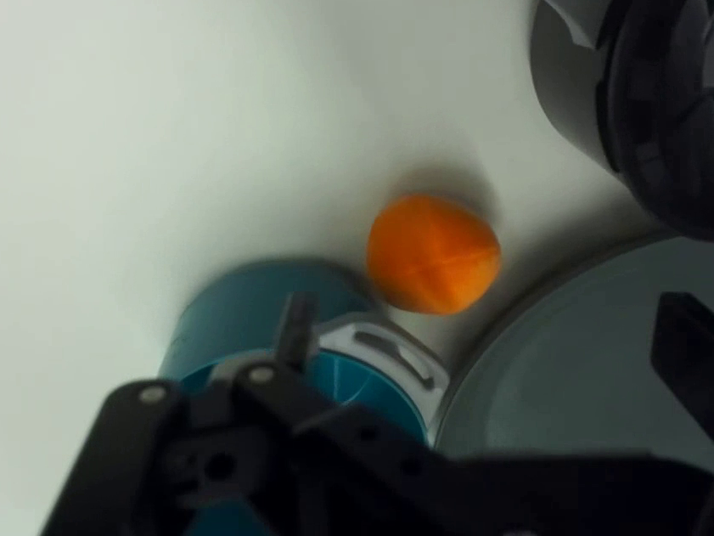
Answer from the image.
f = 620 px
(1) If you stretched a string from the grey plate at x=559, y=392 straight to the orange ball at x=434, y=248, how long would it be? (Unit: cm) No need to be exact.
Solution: 13
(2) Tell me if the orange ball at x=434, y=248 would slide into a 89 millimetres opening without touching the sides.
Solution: yes
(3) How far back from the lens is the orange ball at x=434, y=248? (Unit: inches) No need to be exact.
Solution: 10
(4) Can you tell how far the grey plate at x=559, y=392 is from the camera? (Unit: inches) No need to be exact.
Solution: 13
